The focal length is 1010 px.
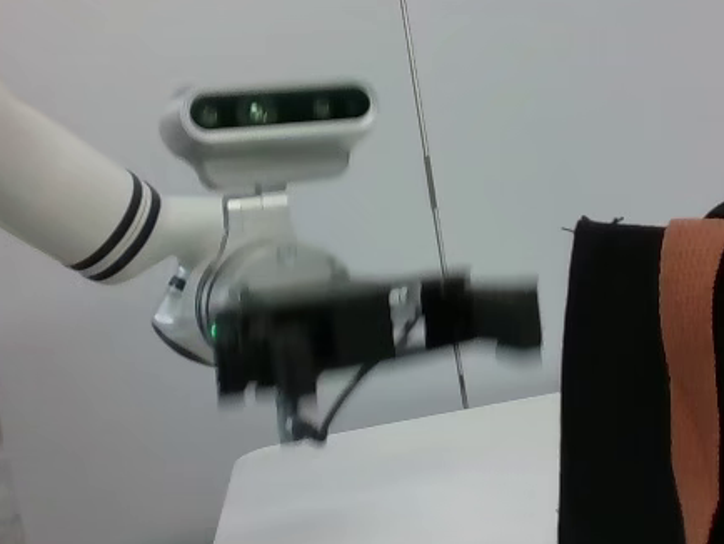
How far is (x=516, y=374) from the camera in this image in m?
0.84

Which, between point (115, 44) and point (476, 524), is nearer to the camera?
point (476, 524)

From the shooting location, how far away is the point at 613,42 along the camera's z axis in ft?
2.58

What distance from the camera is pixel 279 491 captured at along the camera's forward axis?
0.73 meters

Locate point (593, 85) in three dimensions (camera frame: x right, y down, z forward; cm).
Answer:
(18.5, -14.9, 79.3)

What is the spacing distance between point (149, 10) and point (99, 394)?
304 millimetres

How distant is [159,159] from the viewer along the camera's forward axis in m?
0.79

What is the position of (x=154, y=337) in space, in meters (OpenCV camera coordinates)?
(-0.164, 0.052, 0.823)

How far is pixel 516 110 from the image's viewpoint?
2.606 ft

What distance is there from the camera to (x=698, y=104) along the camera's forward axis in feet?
2.62

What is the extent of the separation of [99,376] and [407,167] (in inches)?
11.62

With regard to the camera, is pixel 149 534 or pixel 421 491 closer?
pixel 421 491

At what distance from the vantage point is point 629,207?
81.4 cm

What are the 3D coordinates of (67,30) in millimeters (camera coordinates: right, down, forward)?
(-219, -181, 774)

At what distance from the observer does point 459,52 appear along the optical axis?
30.87 inches

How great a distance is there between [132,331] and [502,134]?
0.33 metres

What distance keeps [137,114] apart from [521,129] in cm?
29.9

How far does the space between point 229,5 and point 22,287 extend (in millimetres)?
271

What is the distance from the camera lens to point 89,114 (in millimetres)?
786

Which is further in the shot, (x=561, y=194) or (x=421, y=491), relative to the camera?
(x=561, y=194)

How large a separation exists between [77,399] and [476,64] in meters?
0.41
